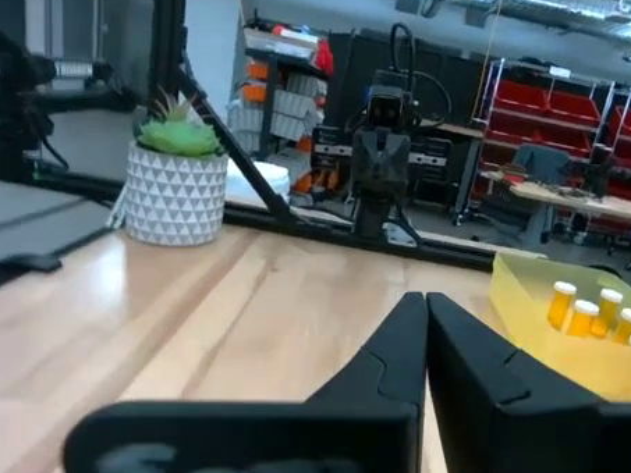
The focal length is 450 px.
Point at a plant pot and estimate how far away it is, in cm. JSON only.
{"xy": [174, 192], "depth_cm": 59.0}
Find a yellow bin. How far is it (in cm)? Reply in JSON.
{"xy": [626, 374], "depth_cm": 44.7}
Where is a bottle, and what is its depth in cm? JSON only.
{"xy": [564, 290], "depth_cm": 58.0}
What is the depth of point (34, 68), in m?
0.688
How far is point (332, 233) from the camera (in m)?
0.754
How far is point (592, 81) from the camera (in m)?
4.536
